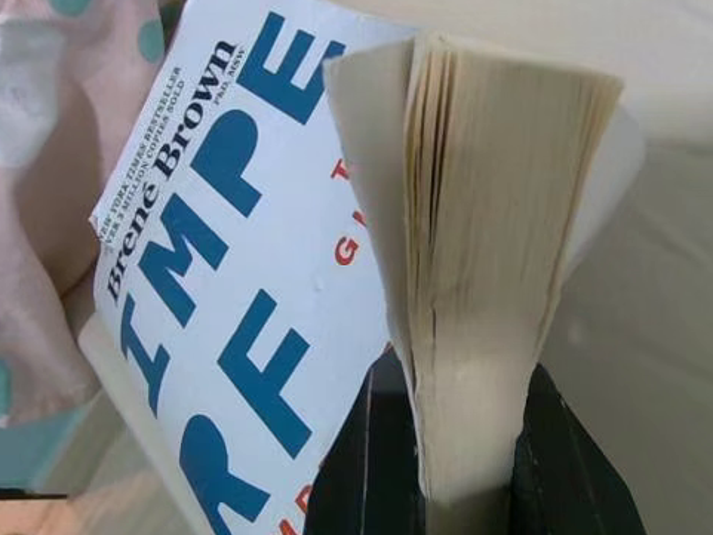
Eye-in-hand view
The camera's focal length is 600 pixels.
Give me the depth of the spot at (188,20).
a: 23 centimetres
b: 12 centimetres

a: 23 centimetres

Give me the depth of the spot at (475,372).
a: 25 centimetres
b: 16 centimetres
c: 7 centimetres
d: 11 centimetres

c: 7 centimetres

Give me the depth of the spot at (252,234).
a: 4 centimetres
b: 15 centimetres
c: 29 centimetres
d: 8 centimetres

b: 15 centimetres

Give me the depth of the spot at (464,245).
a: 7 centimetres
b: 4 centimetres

a: 7 centimetres

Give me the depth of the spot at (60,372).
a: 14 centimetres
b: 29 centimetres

b: 29 centimetres

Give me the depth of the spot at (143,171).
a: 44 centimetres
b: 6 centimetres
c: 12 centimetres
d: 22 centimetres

d: 22 centimetres

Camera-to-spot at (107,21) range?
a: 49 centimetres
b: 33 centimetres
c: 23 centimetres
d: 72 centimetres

c: 23 centimetres

